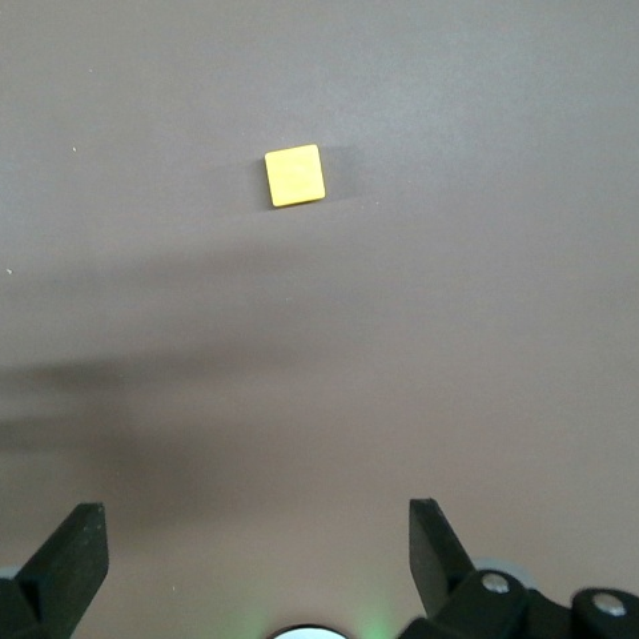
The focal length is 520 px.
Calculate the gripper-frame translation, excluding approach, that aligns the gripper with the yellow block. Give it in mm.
right 18 millimeters, up 155 millimeters

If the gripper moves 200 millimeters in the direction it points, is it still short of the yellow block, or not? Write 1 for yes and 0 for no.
1

